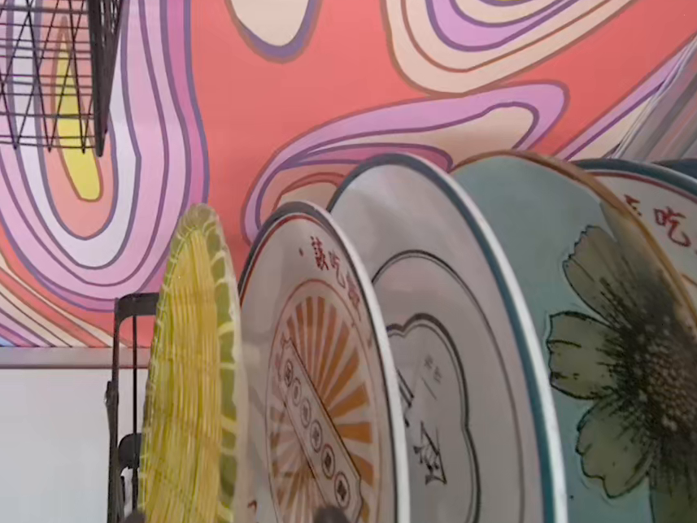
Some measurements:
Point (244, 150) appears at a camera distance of 44.1cm.
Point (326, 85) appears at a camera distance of 41.7cm.
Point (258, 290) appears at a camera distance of 27.6cm.
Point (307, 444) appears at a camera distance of 22.7cm.
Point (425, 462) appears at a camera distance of 22.7cm.
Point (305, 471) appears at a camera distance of 22.8cm.
